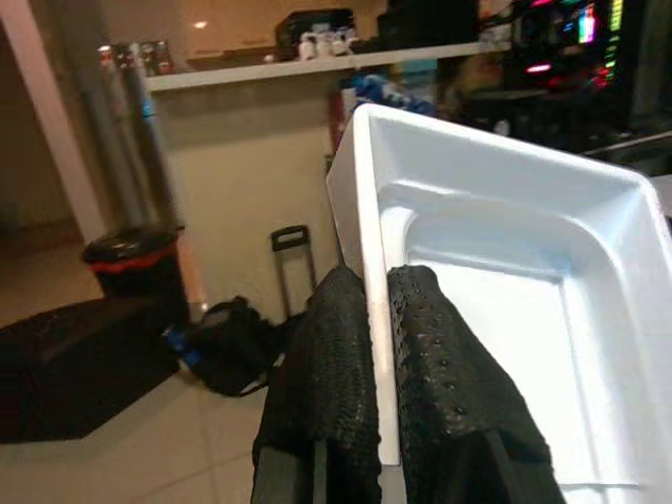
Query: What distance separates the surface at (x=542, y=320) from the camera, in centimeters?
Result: 15.0 centimeters
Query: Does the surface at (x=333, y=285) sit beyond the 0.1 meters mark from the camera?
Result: no
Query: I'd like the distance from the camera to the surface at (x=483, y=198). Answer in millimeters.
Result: 138 millimeters
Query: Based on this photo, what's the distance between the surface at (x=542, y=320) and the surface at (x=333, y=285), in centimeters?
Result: 10.3 centimeters
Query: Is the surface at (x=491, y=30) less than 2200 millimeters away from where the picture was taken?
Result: yes
